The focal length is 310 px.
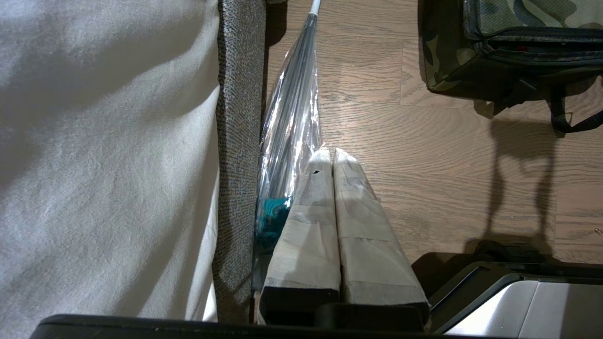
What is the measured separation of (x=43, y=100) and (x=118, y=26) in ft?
0.164

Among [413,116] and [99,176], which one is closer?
[99,176]

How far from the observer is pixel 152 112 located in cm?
17.1

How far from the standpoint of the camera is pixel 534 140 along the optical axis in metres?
0.592

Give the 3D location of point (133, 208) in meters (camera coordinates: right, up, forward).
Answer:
(-0.081, -0.017, 0.149)

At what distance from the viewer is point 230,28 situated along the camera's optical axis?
29.9cm

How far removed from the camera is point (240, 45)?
330mm

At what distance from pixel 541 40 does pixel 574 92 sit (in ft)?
0.866

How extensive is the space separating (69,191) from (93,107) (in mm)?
36

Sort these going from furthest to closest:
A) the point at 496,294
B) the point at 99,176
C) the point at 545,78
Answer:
the point at 545,78 → the point at 496,294 → the point at 99,176

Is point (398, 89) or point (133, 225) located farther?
point (398, 89)

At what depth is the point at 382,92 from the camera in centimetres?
60.4

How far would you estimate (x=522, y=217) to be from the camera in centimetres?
58.9

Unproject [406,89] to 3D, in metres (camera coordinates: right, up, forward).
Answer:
(0.210, 0.168, 0.603)

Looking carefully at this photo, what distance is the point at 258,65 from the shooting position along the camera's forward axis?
1.483 feet

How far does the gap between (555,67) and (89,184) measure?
57.9 centimetres

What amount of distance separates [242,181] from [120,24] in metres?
0.252

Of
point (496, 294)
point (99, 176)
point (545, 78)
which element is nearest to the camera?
point (99, 176)

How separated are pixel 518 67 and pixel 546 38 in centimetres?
4.4

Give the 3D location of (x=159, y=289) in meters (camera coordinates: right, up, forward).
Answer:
(-0.082, -0.067, 0.178)

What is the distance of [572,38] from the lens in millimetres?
423

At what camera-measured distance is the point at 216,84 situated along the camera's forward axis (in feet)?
0.870

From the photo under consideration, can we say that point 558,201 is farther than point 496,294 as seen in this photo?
Yes
